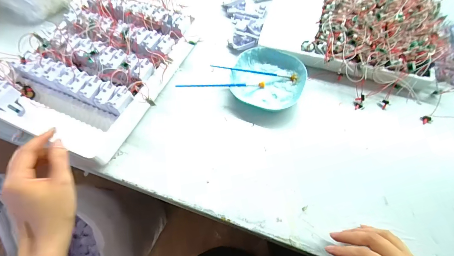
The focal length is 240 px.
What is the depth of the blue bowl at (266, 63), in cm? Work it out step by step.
Endpoints: (234, 66), (302, 91)
True size ≈ 13.6 cm
Size in pixels = √((302 − 234)² + (91 − 66)²) = 72 px
Depth = focal length × true size ÷ size in pixels = 240 × 13.6 ÷ 72 = 45.3 cm
